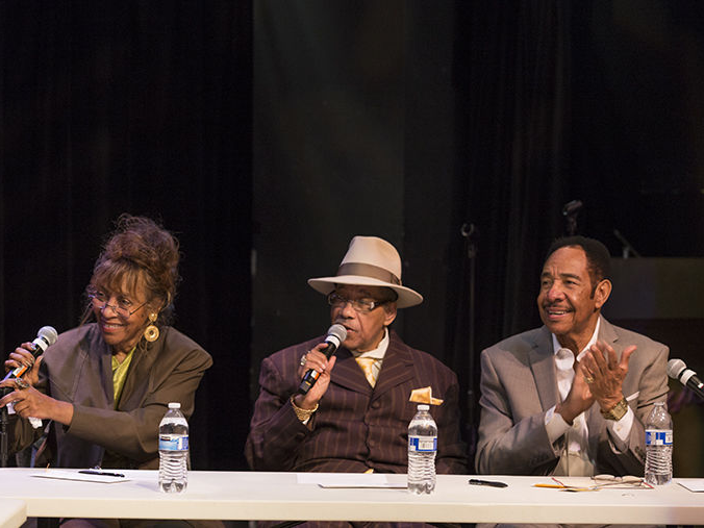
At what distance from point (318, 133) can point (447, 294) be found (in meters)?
1.13

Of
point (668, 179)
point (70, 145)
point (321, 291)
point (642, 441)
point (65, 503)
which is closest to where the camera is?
point (65, 503)

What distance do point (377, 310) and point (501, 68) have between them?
10.1ft

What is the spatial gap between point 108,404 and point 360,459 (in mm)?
993

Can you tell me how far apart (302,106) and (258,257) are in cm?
84

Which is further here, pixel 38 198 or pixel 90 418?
pixel 38 198

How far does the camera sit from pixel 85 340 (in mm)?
7507

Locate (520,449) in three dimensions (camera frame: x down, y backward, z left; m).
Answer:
(0.66, -6.94, -0.60)

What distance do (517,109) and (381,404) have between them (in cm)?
332

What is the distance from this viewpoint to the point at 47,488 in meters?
5.80

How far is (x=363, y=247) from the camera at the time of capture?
317 inches

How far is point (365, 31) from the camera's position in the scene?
1010 centimetres

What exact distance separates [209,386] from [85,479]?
439 centimetres

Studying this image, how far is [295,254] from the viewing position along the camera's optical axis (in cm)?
1036

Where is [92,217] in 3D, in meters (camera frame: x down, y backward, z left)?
(-0.24, -9.84, 1.32)

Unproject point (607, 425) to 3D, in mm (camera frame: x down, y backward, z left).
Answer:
(564, -6797, -893)

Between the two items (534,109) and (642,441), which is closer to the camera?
(642,441)

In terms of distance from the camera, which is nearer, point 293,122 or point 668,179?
point 293,122

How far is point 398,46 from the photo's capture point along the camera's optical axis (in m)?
9.99

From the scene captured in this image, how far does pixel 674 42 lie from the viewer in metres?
12.3

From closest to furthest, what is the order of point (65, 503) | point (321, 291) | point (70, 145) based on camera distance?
point (65, 503), point (321, 291), point (70, 145)

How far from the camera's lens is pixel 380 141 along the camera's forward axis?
10.0 meters

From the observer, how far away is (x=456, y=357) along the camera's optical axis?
34.7ft
